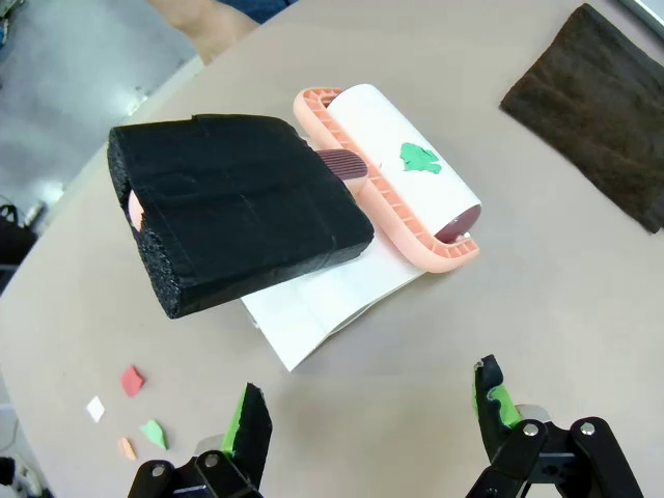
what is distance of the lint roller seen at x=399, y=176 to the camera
7.7 inches
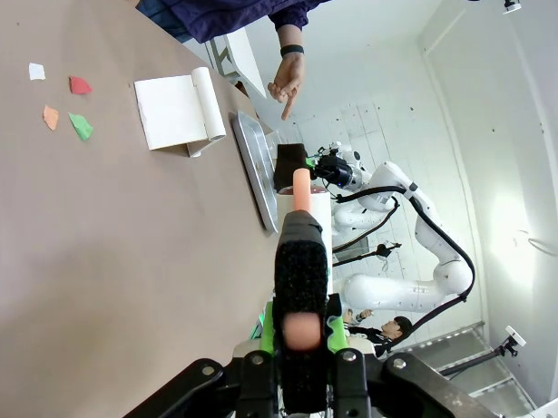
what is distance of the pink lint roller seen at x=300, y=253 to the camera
4.1 inches
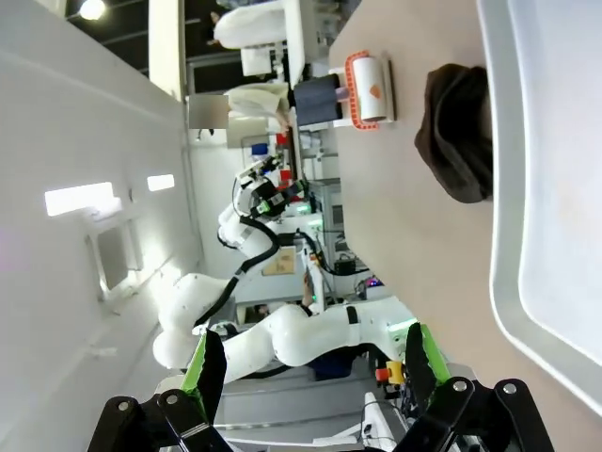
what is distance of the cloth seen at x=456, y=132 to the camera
11.8 inches
